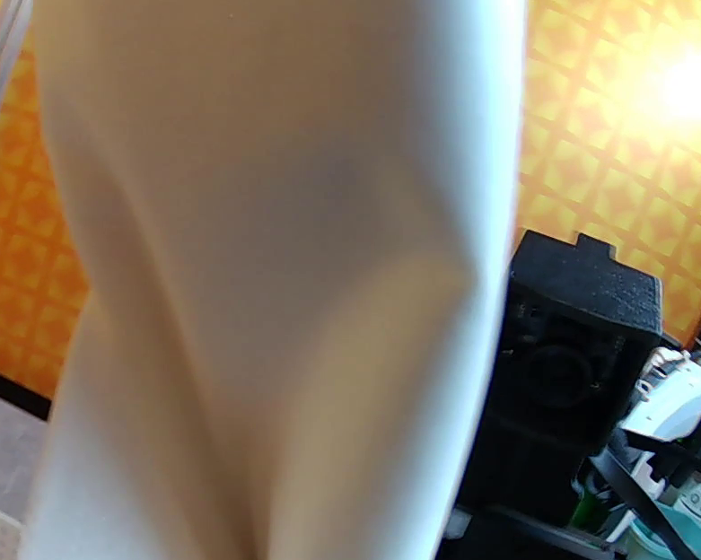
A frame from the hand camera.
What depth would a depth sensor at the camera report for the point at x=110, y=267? 0.059m.
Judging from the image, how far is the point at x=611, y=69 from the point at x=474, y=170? 0.728m.
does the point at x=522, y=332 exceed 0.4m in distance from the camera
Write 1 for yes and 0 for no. 0
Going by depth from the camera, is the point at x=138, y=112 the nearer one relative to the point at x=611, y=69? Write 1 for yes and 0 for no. 1
